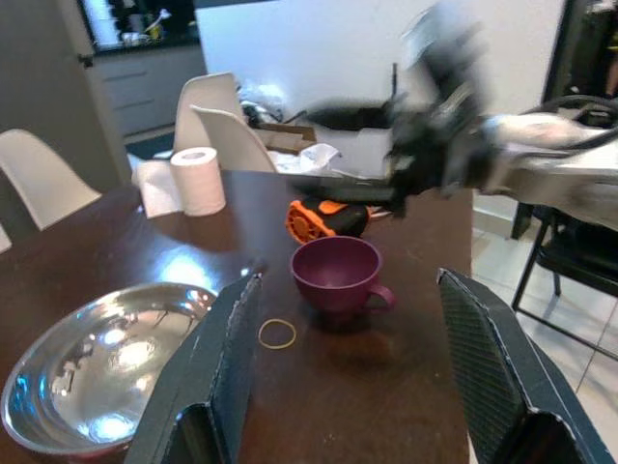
If a person looks straight into the lens, is the paper roll on their right side relative to the purple cup? yes
A vertical partition drawn in the image halfway between the paper roll and the purple cup splits the picture in two. Which part holds the purple cup: left or right? right
To drag a selection box from the center of the purple cup to the center of the paper roll in top-origin pixel coordinates, would the y displacement be negative or positive? negative
